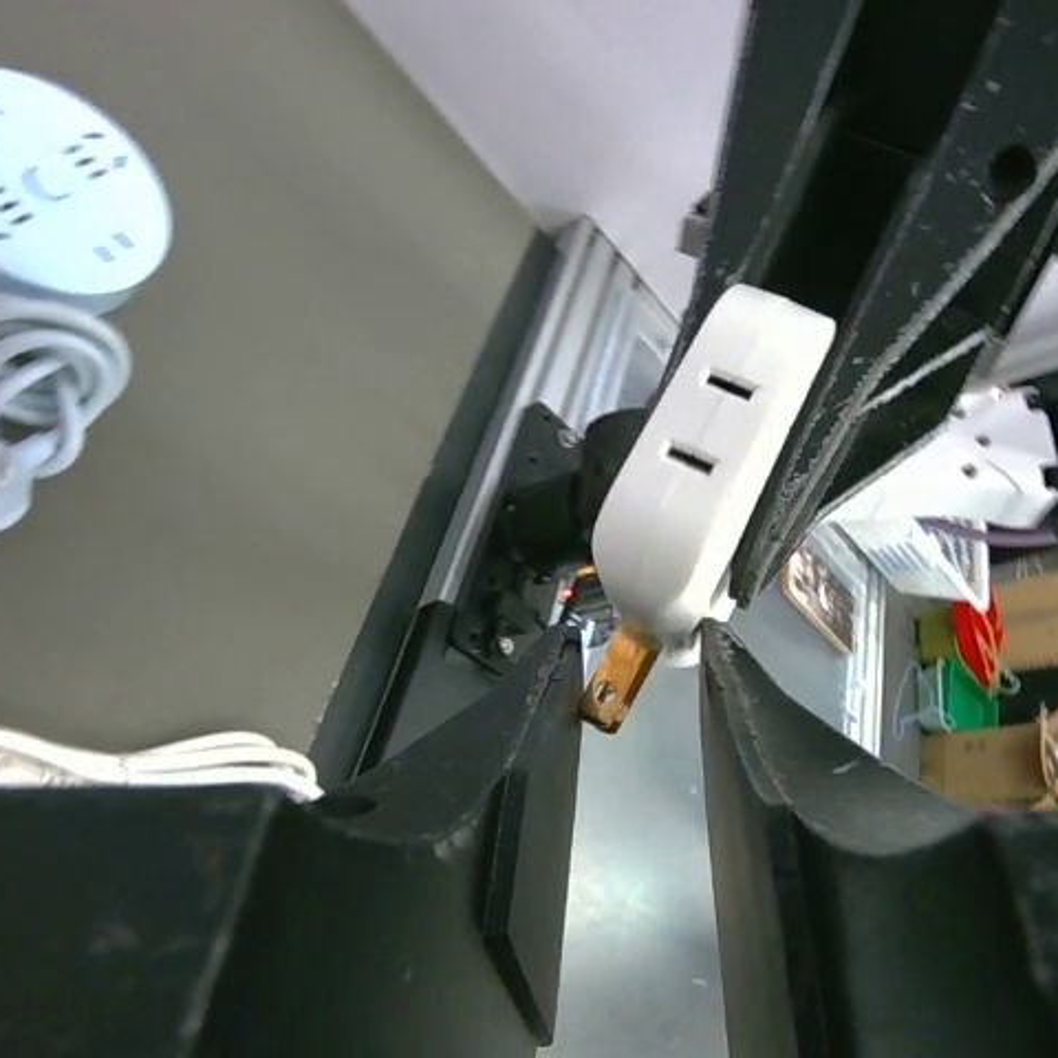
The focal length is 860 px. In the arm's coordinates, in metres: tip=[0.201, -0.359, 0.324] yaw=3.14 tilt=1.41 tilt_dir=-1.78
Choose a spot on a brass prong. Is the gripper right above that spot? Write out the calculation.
Brass prong: at (618, 677)
Where the gripper would land: (31, 799)
Gap right in the image ≈ -0.011 m (measured in the arm's xy plane; from this camera angle, the point appears right of the landing spot)
Gap up in the image ≈ -0.010 m (measured in the arm's xy plane; from this camera angle, the point appears above the landing spot)
Image right, in the arm's axes = (cos(yaw), sin(yaw)) = (cos(3.14), sin(3.14)) = (-1.000, 0.002)
Image up, in the arm's axes = (-sin(yaw), cos(yaw)) = (-0.002, -1.000)
Move = gap right × image right + gap up × image up = -0.011 × (-1.000, 0.002) + (-0.010) × (-0.002, -1.000) = (0.011, 0.010) m
Target = tip + move = (0.201, -0.359) + (0.011, 0.010) = (0.212, -0.349) m
Distance to move = √(0.011² + 0.010²) = 0.015 m
Lined up (within 0.02 m)? 0.015 < 0.02, so yes
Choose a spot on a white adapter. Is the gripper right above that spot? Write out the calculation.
White adapter: at (699, 472)
Where the gripper would land: (31, 799)
Gap right in the image ≈ -0.021 m (measured in the arm's xy plane; from this camera angle, the point appears right of the landing spot)
Gap up in the image ≈ 0.013 m
Image right, in the arm's axes = (cos(yaw), sin(yaw)) = (cos(3.14), sin(3.14)) = (-1.000, 0.002)
Image up, in the arm's axes = (-sin(yaw), cos(yaw)) = (-0.002, -1.000)
Move = gap right × image right + gap up × image up = -0.021 × (-1.000, 0.002) + 0.013 × (-0.002, -1.000) = (0.021, -0.013) m
Target = tip + move = (0.201, -0.359) + (0.021, -0.013) = (0.222, -0.372) m
Distance to move = √(0.021² + (-0.013)²) = 0.025 m
Lined up (within 0.02 m)? 0.025 ≥ 0.02, so no
